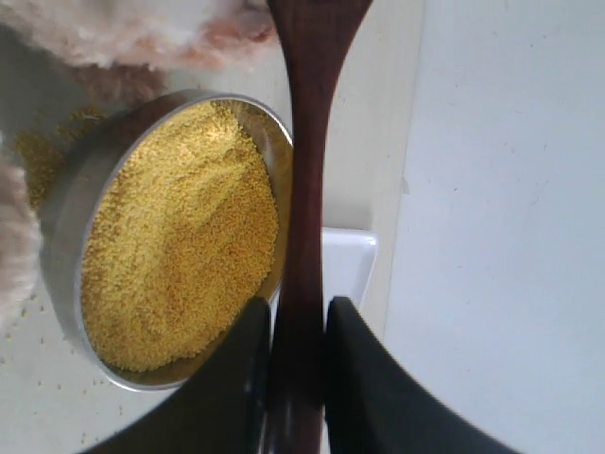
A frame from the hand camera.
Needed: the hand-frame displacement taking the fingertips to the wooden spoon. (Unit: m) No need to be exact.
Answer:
0.00 metres right, then 0.07 metres up, then 0.01 metres forward.
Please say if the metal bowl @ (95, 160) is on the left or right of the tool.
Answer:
Left.
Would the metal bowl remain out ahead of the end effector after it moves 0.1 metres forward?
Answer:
No.
